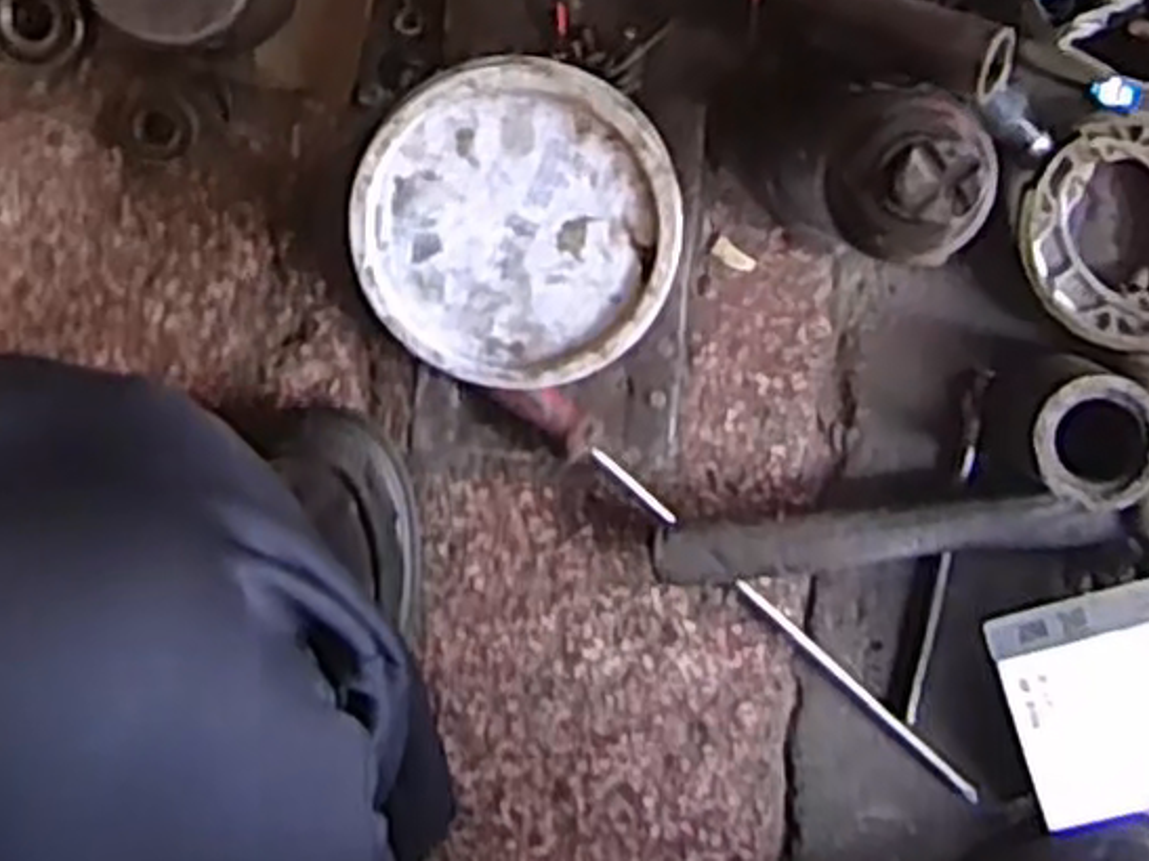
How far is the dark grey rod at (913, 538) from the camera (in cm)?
63.4
